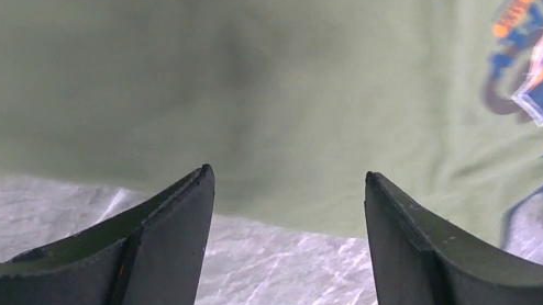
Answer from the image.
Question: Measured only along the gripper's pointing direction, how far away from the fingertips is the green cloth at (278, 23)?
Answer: 72 mm

